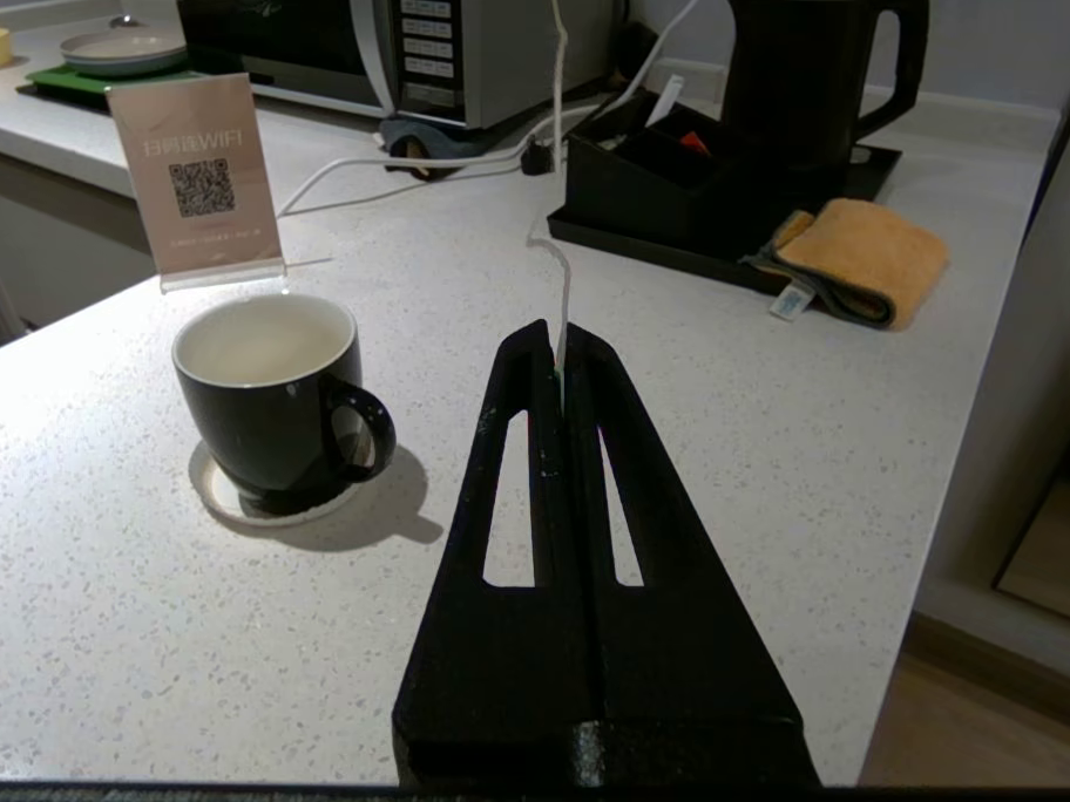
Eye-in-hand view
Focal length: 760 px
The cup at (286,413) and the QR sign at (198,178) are 31 centimeters apart.
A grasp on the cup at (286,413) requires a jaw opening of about 8 centimeters.
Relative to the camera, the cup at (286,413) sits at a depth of 36 centimeters.
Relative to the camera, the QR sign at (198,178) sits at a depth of 58 centimeters.
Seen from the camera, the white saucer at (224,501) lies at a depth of 42 centimeters.
